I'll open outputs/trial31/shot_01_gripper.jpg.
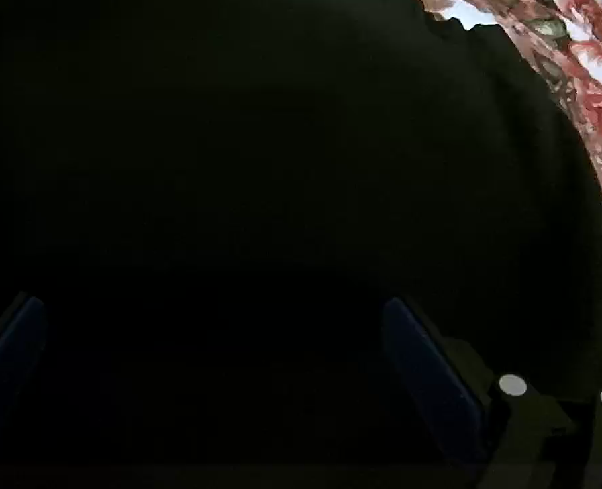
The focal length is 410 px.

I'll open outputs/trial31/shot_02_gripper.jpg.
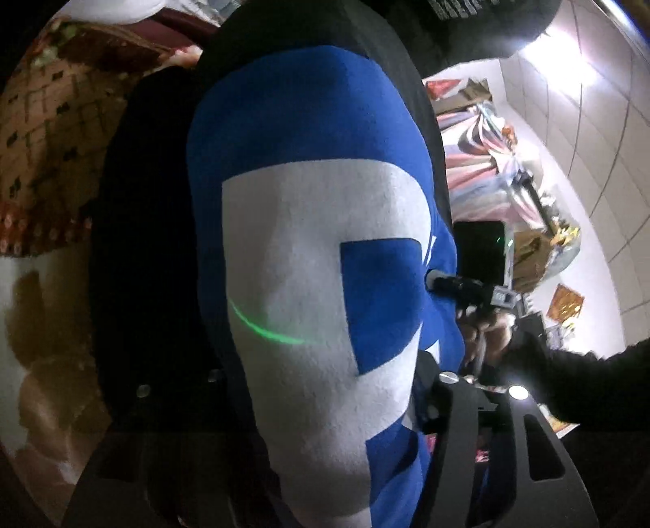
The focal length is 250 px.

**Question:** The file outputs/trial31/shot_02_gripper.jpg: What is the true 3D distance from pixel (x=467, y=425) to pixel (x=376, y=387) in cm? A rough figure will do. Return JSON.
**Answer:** {"result_cm": 4}

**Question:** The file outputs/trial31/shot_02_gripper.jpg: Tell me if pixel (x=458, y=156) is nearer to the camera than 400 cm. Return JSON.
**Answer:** {"result": true}

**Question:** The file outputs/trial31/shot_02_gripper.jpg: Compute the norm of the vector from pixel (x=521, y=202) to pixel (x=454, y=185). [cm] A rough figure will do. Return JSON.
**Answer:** {"result_cm": 61}

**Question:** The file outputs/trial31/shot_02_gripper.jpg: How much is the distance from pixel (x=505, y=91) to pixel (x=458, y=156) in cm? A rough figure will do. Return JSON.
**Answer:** {"result_cm": 165}

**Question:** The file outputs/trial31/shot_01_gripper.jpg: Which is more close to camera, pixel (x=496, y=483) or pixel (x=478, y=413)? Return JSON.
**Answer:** {"result": "pixel (x=496, y=483)"}

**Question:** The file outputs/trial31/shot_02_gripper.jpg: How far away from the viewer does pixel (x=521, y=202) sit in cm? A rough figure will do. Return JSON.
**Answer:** {"result_cm": 147}

